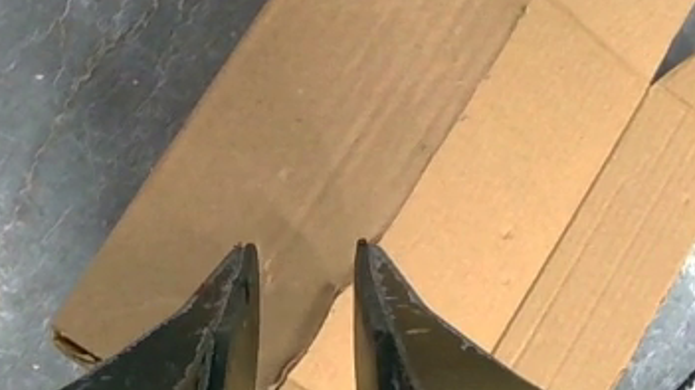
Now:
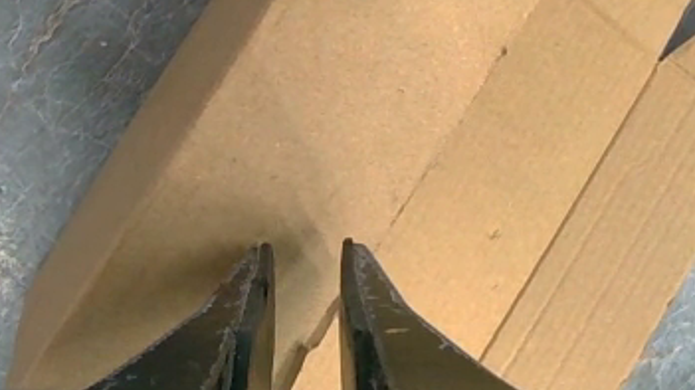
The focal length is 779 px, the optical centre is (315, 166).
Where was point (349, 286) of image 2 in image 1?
[366, 286]
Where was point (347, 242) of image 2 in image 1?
[361, 243]
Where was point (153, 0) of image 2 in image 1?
[178, 44]
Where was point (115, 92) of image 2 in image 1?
[145, 124]
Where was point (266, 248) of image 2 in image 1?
moved
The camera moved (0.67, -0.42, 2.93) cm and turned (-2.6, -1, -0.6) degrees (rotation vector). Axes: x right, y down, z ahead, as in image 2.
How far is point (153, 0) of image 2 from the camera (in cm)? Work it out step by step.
In image 1: (178, 44)
Lens distortion: small
Without the rotation = (178, 44) rotated by (2.6, 1, 0.6) degrees = (192, 7)
Parallax in x = 192 - 153 = 39 px
Pixels from centre = 192 - 315 = -123 px
Depth = (focal length * move right - pixels from centre * move ahead) / parallax = (779 * 0.67 - (-123) * 2.93) / 39 = (521.93 - (-360.39)) / 39 = 882.32 / 39 = 22.6 cm
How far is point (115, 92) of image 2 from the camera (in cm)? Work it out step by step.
In image 1: (145, 124)
Lens distortion: small
Without the rotation = (145, 124) rotated by (2.6, 1, 0.6) degrees = (159, 87)
Parallax in x = 159 - 115 = 44 px
Pixels from centre = 159 - 315 = -156 px
Depth = (focal length * move right - pixels from centre * move ahead) / parallax = (779 * 0.67 - (-156) * 2.93) / 44 = (521.93 - (-457.08)) / 44 = 979.01 / 44 = 22.3 cm
